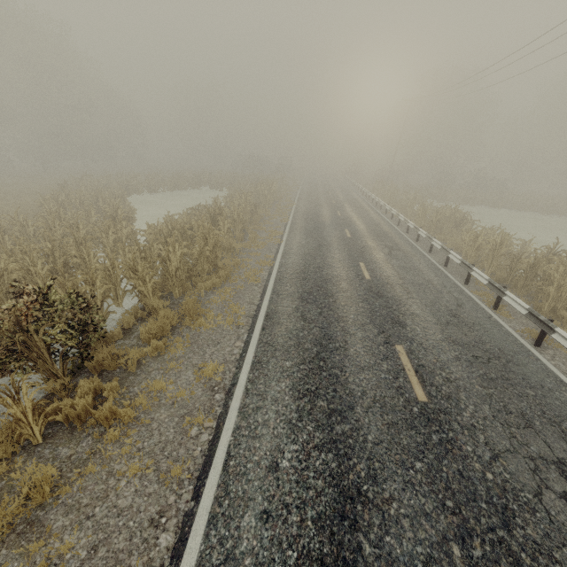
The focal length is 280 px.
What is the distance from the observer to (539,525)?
12.3 feet

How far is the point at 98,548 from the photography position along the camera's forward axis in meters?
3.54

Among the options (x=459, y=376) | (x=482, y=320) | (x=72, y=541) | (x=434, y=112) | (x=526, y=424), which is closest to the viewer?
(x=72, y=541)

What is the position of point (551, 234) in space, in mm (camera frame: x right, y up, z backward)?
(22614, 4149, -23922)

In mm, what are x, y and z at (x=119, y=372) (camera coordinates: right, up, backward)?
(-3623, -1963, -6250)

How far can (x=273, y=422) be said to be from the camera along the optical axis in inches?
199

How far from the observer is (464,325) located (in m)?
8.23

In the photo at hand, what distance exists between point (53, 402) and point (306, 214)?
61.0ft

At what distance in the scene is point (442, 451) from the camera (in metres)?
4.61

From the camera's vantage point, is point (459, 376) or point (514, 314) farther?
point (514, 314)

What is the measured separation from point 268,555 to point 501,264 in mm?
14884

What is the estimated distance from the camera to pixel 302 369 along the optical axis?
6.26 metres

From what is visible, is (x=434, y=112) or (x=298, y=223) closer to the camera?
(x=298, y=223)

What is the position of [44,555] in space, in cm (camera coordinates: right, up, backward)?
(-289, -330, -343)

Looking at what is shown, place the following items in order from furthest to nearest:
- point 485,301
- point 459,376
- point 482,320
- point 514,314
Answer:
1. point 485,301
2. point 514,314
3. point 482,320
4. point 459,376

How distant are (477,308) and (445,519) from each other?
734 centimetres

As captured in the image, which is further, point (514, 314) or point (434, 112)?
point (434, 112)

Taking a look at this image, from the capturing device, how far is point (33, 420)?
4551 millimetres
